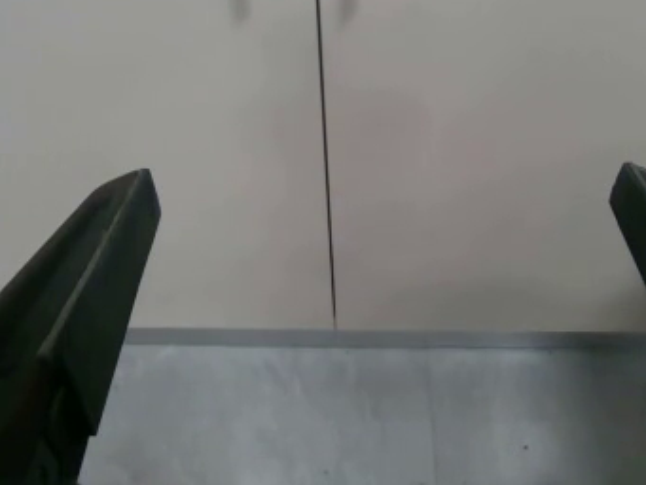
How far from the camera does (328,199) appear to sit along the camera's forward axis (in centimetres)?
60.5

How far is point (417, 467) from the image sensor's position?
2.501ft

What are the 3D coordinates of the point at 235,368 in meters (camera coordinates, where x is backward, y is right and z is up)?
(-0.851, -0.118, -0.170)

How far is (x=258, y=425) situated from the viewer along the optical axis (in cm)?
80.2

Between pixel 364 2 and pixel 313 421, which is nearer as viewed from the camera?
pixel 364 2

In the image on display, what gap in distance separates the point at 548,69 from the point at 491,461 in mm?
492

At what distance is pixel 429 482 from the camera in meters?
0.751

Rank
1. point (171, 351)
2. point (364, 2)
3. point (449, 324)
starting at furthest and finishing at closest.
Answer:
point (171, 351)
point (449, 324)
point (364, 2)

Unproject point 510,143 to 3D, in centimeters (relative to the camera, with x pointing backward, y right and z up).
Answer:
(-54.7, 16.9, 9.0)

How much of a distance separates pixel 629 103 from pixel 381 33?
225mm

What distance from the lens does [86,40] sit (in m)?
0.480

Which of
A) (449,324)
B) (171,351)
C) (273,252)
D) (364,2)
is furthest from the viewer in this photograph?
(171,351)

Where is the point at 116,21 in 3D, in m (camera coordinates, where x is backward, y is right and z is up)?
(-0.470, -0.158, 0.169)

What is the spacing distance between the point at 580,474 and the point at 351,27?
1.974ft

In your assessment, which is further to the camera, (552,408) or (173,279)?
(552,408)

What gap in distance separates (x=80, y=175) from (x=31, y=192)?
0.188ft

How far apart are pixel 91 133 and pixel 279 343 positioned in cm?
41.4

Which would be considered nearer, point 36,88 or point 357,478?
point 36,88

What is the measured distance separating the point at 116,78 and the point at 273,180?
0.165 meters

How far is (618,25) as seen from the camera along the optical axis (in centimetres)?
46.3

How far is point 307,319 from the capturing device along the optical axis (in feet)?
2.443

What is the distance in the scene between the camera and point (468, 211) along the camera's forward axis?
0.611m

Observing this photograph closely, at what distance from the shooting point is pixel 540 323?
74.0 centimetres
